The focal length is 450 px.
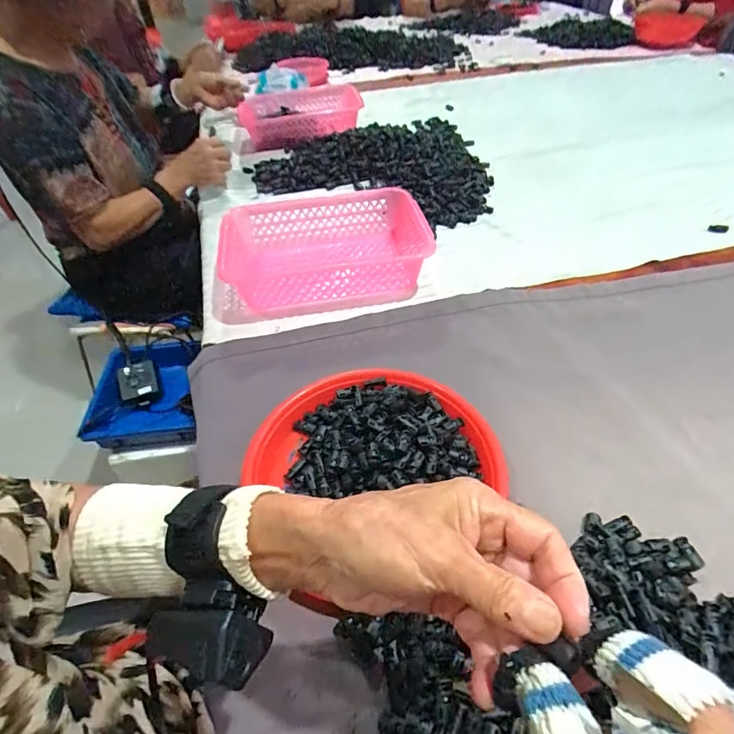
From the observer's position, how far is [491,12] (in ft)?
7.011

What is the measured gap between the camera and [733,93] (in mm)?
1218

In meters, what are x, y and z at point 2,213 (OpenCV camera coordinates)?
(-1.564, -0.660, 1.920)

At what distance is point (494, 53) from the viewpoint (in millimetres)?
1836

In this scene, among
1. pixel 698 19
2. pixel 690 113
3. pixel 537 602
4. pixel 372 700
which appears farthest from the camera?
pixel 698 19

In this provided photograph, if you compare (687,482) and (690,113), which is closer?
(687,482)

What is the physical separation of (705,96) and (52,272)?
2346mm

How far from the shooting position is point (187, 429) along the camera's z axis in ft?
2.893

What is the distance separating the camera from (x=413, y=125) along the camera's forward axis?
1233mm

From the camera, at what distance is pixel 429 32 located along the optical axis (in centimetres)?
197.5

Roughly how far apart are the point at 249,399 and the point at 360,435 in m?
0.219

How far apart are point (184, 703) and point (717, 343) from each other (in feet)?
2.279

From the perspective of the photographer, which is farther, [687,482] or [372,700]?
[687,482]

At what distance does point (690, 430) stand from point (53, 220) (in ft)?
3.663

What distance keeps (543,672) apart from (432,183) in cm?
85.2

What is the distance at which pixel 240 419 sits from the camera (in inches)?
25.48

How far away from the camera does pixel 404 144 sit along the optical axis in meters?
0.965

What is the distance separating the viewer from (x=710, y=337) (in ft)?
1.909

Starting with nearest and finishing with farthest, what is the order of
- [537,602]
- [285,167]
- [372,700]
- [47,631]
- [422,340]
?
[537,602] → [47,631] → [372,700] → [422,340] → [285,167]

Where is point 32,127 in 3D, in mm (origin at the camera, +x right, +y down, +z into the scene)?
(-555, -397, 742)

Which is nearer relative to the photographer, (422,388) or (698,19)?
(422,388)

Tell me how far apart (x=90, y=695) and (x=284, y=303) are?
0.499 metres

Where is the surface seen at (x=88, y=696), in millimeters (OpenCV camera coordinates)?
(-169, 200, 272)
